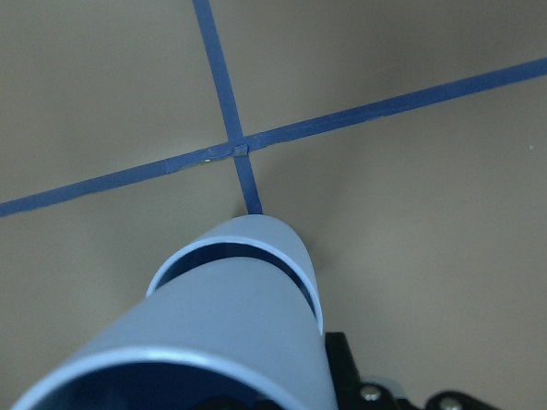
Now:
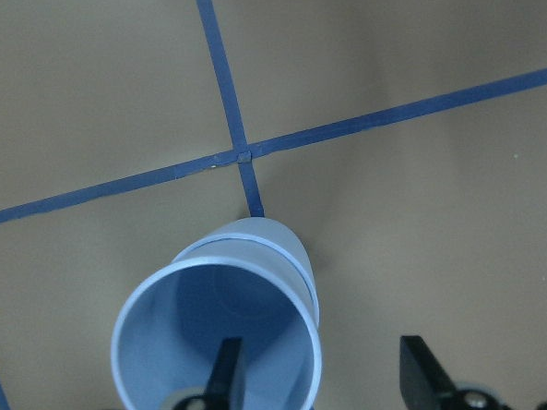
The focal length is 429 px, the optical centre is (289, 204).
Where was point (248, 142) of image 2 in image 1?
[244, 134]
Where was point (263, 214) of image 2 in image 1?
[261, 211]
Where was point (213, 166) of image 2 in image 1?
[207, 160]
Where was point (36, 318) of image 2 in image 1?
[23, 321]
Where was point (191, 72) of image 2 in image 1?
[183, 60]
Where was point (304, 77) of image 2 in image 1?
[304, 64]
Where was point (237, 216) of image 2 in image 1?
[234, 213]
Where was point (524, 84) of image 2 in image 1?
[539, 70]
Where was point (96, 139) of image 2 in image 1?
[83, 132]
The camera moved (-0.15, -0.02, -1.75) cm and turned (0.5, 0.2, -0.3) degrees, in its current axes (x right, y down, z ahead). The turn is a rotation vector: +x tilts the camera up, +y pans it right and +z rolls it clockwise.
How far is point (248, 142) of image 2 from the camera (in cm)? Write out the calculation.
Match in image 1: (244, 134)
Lens distortion: small
Corrected for the turn = (244, 134) rotated by (-0.5, -0.2, 0.3) degrees = (243, 138)
Disparity in x = 243 - 248 = -5 px, too small to triangulate
Estimated depth ≈ 29.3 cm
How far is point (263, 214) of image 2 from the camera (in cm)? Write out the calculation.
Match in image 1: (261, 211)
Lens distortion: small
Corrected for the turn = (261, 211) rotated by (-0.5, -0.2, 0.3) degrees = (259, 215)
Disparity in x = 259 - 263 = -4 px, too small to triangulate
Estimated depth ≈ 30.0 cm
